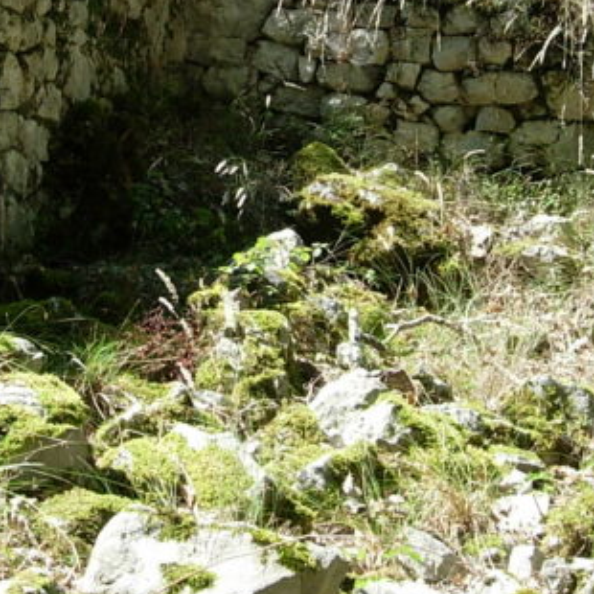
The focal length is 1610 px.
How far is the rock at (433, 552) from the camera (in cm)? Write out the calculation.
Opposite edges: (400, 537), (459, 572)
Actual span ≈ 15.8 cm
Span in the image = sqrt((459 - 400)^2 + (572 - 537)^2) = 69 px
Depth = focal length * actual span / span in the image = 1610 * 15.8 / 69 = 368.7 cm
